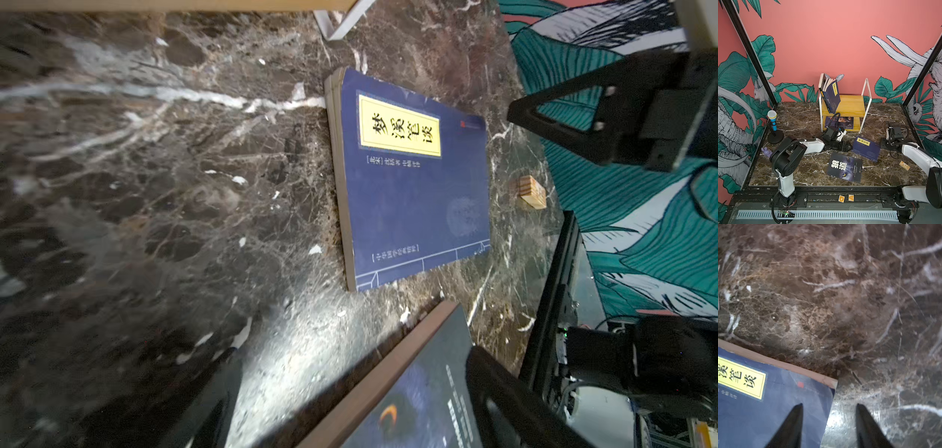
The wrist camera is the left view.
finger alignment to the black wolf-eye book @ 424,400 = Right by 0.049 metres, then down by 0.089 metres
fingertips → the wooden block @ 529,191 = 0.370 metres
